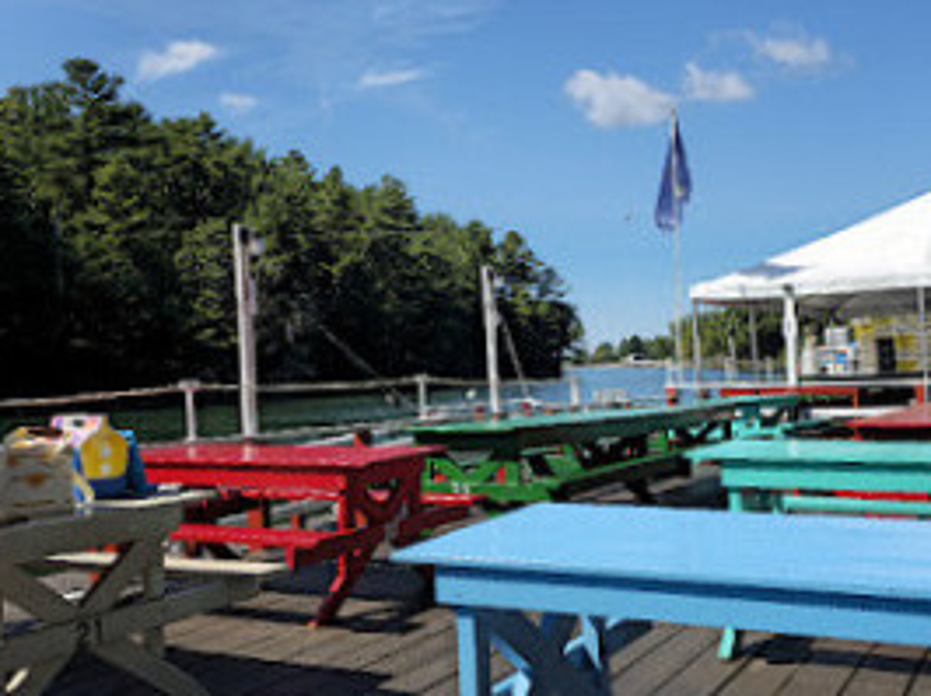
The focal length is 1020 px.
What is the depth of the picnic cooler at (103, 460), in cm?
271.7
